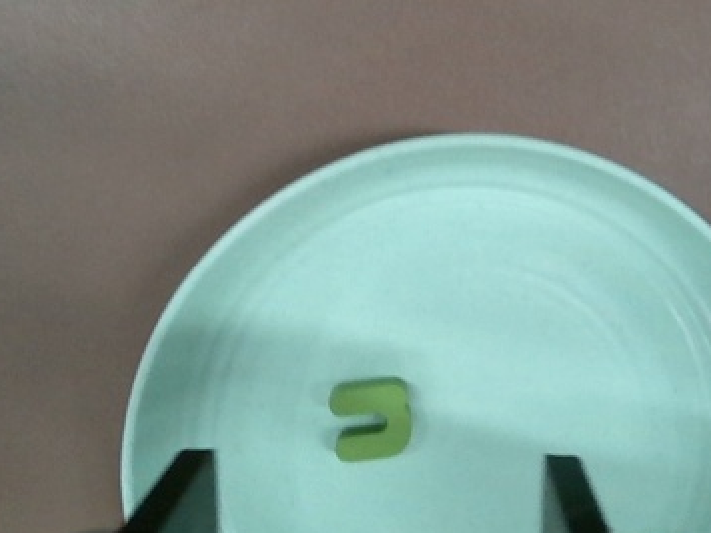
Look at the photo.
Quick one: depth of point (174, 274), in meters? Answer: 0.24 meters
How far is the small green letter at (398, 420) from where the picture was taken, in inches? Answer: 9 inches
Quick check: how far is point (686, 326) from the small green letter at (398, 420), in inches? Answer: 4 inches
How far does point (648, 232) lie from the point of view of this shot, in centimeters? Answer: 22 centimeters
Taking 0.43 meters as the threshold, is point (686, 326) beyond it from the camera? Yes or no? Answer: no
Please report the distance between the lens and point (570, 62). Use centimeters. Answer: 23 centimeters
